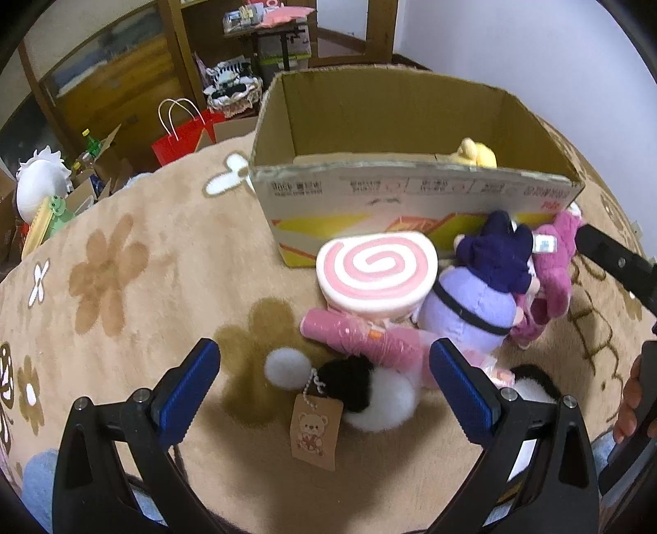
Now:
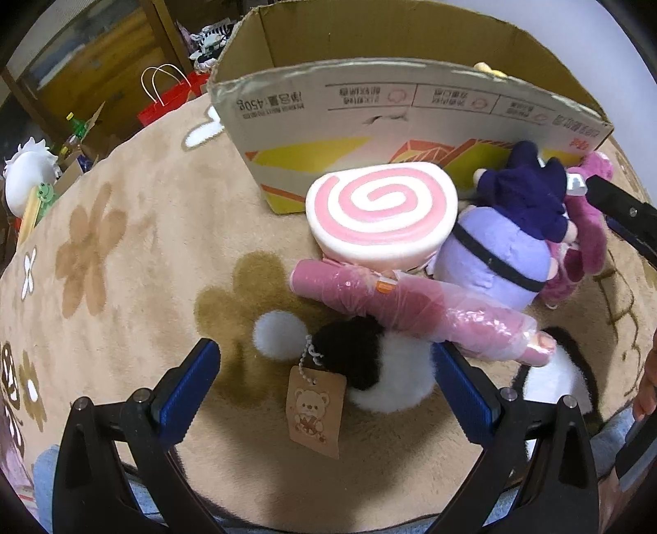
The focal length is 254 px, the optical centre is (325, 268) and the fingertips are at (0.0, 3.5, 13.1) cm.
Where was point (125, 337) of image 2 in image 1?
[142, 360]
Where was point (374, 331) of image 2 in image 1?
[367, 366]
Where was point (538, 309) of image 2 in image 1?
[510, 349]
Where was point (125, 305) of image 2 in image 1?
[144, 332]
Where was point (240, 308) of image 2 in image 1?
[253, 344]
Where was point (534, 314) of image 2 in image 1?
[505, 354]
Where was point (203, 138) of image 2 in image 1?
[223, 187]
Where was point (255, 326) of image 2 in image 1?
[266, 360]
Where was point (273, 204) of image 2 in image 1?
[287, 258]
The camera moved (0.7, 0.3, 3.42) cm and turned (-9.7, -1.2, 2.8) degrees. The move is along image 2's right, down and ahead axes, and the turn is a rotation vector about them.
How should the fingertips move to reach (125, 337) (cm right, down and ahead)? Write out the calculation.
Match in image 1: (142, 360)
Lens distortion: too large to triangulate
Depth ≈ 15.4 cm
Right of the camera ≈ -16.4 cm
Down from the camera ≈ 5.6 cm
Offset = (right, down, depth) - fingertips = (-16.4, 5.6, 15.4) - (0.0, 3.5, 13.1) = (-16.4, 2.1, 2.3) cm
Would closing now pinch that exact spot? no
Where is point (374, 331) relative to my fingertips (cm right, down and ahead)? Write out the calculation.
Match in image 1: (367, 366)
Lens distortion: too large to triangulate
Depth ≈ 11.1 cm
Right of the camera ≈ 2.2 cm
Down from the camera ≈ 2.9 cm
Offset = (right, down, depth) - fingertips = (2.2, 2.9, 11.1) - (0.0, 3.5, 13.1) = (2.2, -0.6, -2.0) cm
Would closing now pinch that exact spot? maybe
